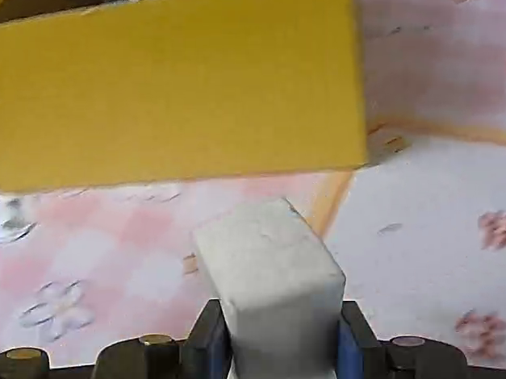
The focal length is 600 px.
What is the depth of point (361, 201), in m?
0.323
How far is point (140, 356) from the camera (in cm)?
9.0
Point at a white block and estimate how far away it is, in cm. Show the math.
Location: (276, 290)
Opposite edges: (228, 329), (343, 298)
Size in pixels = √((343 - 228)² + (329 - 298)²) = 119 px
Physical size ≈ 2.4 cm
Distance from the camera = focal length · physical size / size in pixels = 600 · 2.4 / 119 = 12.1 cm
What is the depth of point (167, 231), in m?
0.329
